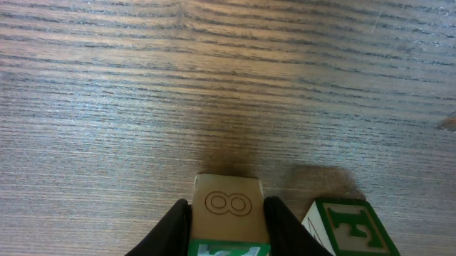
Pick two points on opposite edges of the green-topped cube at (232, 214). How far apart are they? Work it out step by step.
Physical size ≈ 2.7 cm
Opposite edges: (192, 214), (263, 214)
Size in pixels = 263 − 192 = 71 px
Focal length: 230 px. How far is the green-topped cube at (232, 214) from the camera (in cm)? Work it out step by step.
Depth = focal length × physical size ÷ size in pixels = 230 × 2.7 ÷ 71 = 8.7 cm
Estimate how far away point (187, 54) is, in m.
0.071
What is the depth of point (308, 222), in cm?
11.9
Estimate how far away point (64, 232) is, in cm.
13.4
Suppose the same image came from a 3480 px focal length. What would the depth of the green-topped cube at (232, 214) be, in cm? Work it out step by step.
Depth = focal length × physical size ÷ size in pixels = 3480 × 2.7 ÷ 71 = 132.3 cm
